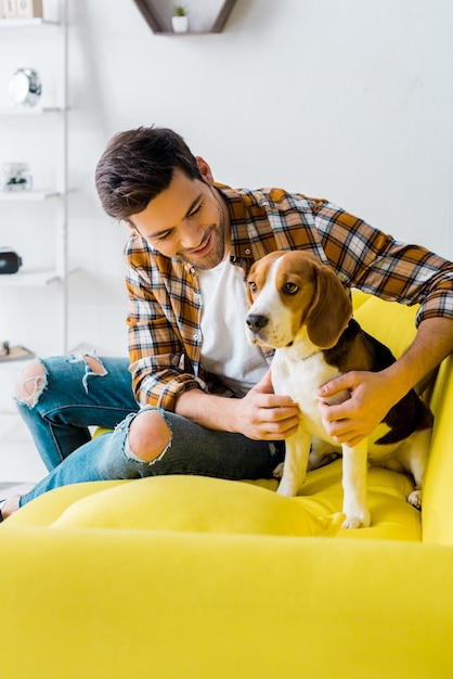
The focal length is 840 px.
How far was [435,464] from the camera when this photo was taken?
5.21 feet

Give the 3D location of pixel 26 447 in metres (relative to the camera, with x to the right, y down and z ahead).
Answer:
(-0.77, 0.42, 3.23)

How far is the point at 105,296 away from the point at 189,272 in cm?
156

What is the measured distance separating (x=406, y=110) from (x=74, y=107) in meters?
1.28

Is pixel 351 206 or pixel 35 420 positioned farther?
pixel 351 206

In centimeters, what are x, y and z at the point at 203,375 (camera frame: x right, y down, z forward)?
(-6, 9, 201)

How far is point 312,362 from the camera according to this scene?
5.08 feet

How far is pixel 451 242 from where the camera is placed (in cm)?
308

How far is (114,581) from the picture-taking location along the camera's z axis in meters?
1.04

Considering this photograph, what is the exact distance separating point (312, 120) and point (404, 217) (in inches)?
19.5

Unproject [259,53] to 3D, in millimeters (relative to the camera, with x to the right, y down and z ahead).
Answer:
(122, -1051, 3080)

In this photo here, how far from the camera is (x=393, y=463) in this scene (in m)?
1.85

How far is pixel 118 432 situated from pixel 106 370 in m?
0.45

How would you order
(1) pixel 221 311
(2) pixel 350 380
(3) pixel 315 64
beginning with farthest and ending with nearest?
(3) pixel 315 64
(1) pixel 221 311
(2) pixel 350 380

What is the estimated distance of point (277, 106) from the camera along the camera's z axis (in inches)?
122

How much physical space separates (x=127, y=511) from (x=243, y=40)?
2.29m

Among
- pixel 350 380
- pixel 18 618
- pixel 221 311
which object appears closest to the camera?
pixel 18 618

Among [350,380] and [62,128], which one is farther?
[62,128]

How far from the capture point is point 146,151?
5.63 ft

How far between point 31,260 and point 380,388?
2.26 meters

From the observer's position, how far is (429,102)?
3.00 m

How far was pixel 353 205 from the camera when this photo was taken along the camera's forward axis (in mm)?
3131
